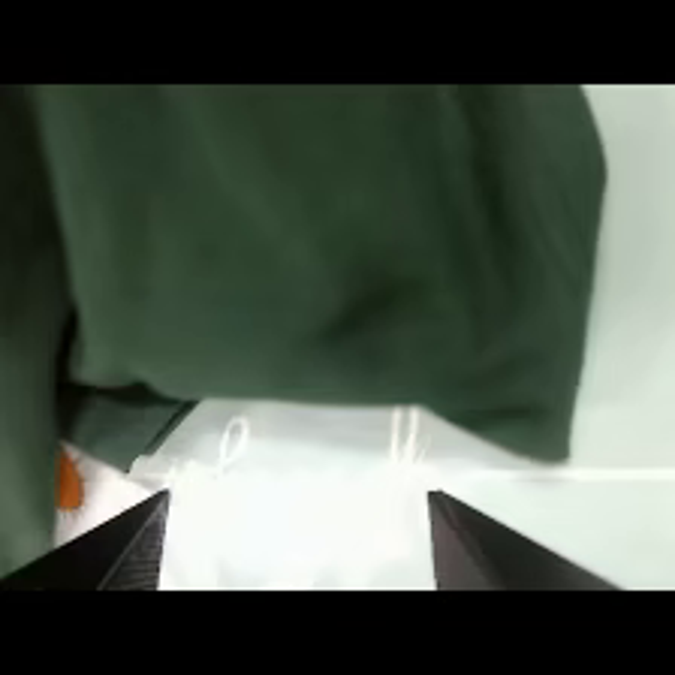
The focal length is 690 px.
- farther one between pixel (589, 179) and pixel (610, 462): Pixel (610, 462)
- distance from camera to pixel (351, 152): 19.5 centimetres
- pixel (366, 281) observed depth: 20.7 centimetres
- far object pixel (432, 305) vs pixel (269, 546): Pixel (269, 546)
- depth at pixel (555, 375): 19.0 centimetres
